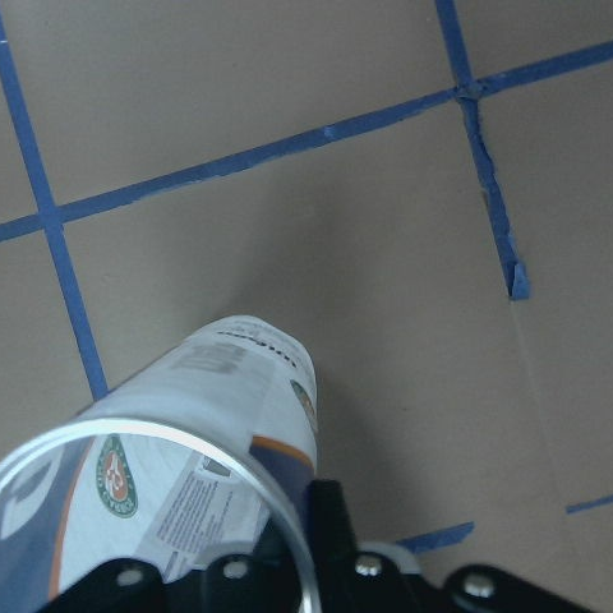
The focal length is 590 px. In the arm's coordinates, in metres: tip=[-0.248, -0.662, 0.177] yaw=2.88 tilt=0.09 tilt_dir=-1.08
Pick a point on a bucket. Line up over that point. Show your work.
Bucket: at (169, 475)
Going straight down, the gripper lands at: (297, 395)
Gap right in the picture: about -0.048 m
Gap up in the picture: about -0.007 m
Picture right, in the arm's axes = (cos(yaw), sin(yaw)) = (cos(2.88), sin(2.88)) = (-0.966, 0.259)
Picture up, in the arm's axes = (-sin(yaw), cos(yaw)) = (-0.259, -0.966)
Move = gap right * picture right + gap up * picture up = -0.048 * (-0.966, 0.259) + (-0.007) * (-0.259, -0.966) = (0.048, -0.006) m
New position = tip + move = (-0.248, -0.662) + (0.048, -0.006) = (-0.200, -0.668) m
Distance to move = sqrt(0.048^2 + (-0.006)^2) = 0.048 m
Lined up to begin with (within 0.02 m)? 0.048 >= 0.02, so no
